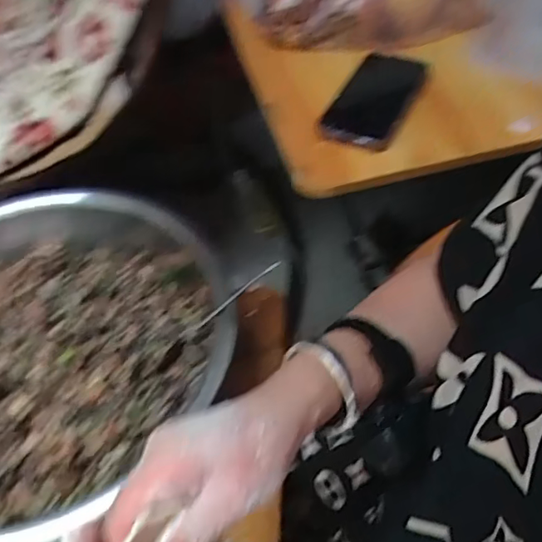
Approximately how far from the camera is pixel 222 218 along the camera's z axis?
1.324 m

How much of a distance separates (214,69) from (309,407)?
105.1cm

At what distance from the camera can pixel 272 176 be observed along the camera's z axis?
1.527 m

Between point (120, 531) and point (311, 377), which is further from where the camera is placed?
point (311, 377)

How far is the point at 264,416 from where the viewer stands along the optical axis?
31.7cm

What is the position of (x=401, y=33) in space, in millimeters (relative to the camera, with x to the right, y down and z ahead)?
(153, -278, 668)

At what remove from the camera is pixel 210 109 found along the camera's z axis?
4.353ft

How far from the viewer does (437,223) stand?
3.740ft

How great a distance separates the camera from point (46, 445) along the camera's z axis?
1.599ft

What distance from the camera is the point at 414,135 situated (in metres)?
0.594

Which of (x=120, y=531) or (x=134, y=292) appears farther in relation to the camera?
(x=134, y=292)

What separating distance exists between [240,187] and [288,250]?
0.216m

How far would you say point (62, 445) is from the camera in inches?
18.95

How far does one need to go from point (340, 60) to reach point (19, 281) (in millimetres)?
449

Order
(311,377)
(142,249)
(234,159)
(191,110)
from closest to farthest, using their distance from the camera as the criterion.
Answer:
1. (311,377)
2. (142,249)
3. (191,110)
4. (234,159)

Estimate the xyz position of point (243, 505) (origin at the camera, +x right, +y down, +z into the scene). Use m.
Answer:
(-0.014, 0.124, 0.302)

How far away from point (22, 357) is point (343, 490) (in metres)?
0.356

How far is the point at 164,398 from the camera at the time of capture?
529 millimetres

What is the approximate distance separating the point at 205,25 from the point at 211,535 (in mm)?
1486

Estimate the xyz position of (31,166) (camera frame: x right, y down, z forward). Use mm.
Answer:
(-326, -142, 774)

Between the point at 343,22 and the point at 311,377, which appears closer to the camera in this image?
the point at 311,377

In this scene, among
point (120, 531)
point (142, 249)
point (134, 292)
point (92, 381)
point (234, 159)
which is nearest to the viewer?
point (120, 531)

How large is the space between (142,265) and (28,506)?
280mm
